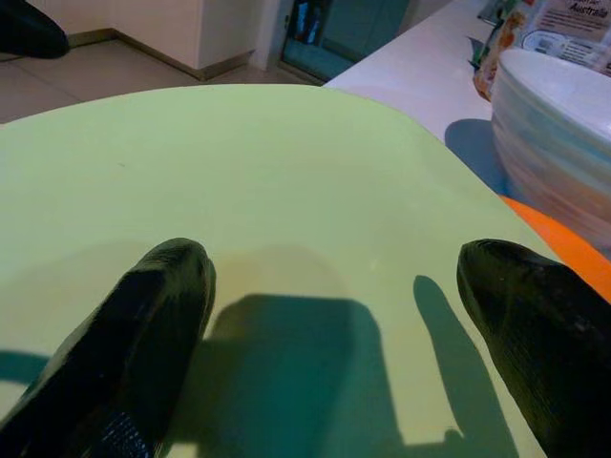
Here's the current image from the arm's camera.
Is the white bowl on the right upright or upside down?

The bowl is upright.

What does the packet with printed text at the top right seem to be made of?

Plastic film

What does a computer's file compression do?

It makes files take up less storage space by encoding their data more efficiently.

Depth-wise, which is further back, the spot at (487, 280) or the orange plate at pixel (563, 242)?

the orange plate at pixel (563, 242)

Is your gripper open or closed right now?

My gripper is open, with a wide gap between its two fingers.

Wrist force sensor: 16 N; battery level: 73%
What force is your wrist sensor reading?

The wrist sensor is reading 16 N.

